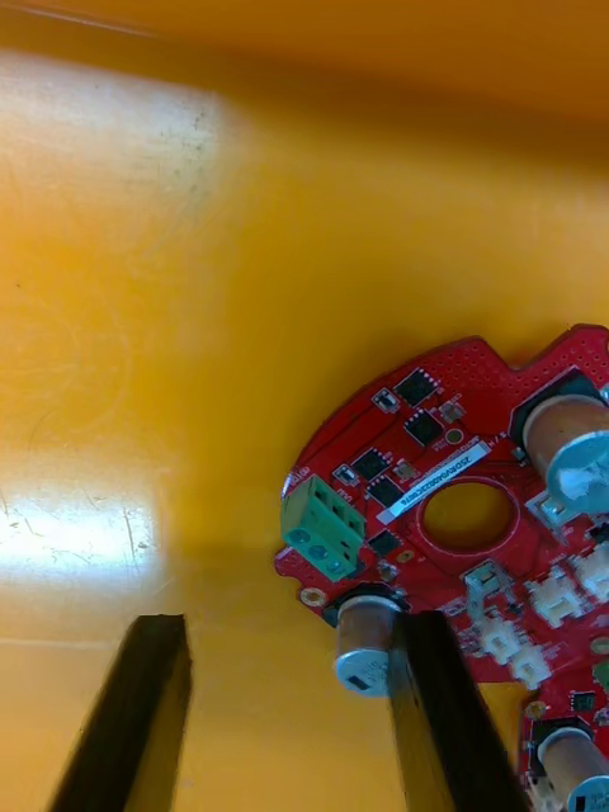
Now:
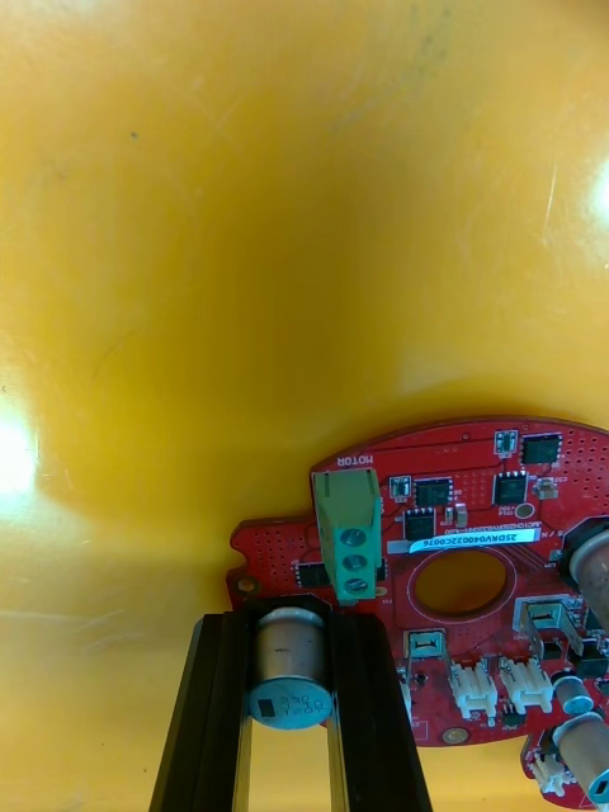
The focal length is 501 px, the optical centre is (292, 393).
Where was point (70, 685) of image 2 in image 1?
[76, 707]
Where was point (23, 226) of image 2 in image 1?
out of view
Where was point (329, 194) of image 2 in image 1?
[164, 299]
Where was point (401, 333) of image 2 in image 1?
[253, 386]
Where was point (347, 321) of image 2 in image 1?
[206, 384]
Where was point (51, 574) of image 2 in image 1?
[40, 605]
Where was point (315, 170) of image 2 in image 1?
[149, 285]
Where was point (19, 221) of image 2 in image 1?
out of view
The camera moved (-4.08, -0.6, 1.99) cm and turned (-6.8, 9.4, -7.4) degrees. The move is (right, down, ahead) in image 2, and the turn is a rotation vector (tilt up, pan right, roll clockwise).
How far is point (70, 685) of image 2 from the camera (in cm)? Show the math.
In image 1: (76, 707)
Lens distortion: small
With the camera's turn undone = (76, 707) rotated by (6.8, -9.4, 7.4) degrees = (-49, 619)
Shift in x = -49 − 70 = -119 px
Pixels from centre = -49 − 292 = -341 px
Depth = (focal length × move right − pixels from centre × move ahead) ÷ shift = (501 × (-4.08) − (-341) × 1.99) ÷ (-119) = (-2044.08 − (-678.59)) ÷ (-119) = -1365.49 ÷ (-119) = 11.5 cm
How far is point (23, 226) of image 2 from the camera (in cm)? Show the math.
In image 1: out of view, so can't triangulate
Depth by eye ≈ 6.3 cm
